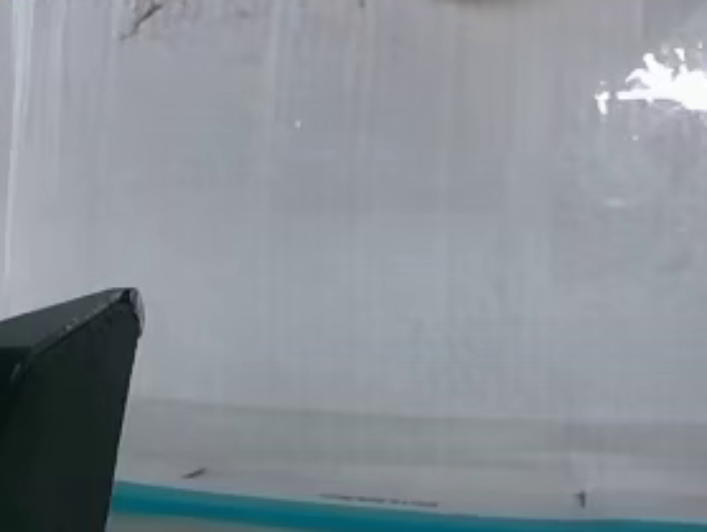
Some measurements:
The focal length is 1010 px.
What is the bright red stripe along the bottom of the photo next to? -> The stripe is teal, not red; it borders a pale gray surface.
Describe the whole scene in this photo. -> A pale gray, slightly streaky surface fills most of the view, with a bright glare at the upper right. A dark, angular part juts in from the lower left. A colored stripe runs along the bottom edge, with a few small dark marks near it.
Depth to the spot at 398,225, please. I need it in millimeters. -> About 225mm.
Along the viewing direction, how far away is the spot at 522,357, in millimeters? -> About 216mm.
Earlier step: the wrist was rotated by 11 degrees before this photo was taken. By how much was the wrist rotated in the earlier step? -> The wrist was rotated by 11 degrees.
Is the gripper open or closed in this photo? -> It can't be determined, because only one dark finger-like part is in view.
